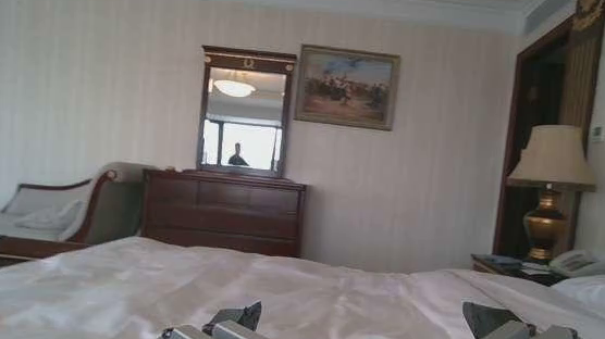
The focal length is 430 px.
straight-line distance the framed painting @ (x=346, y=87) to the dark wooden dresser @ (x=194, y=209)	5.1 feet
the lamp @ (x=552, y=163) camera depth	7.0 feet
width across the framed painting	2.6 feet
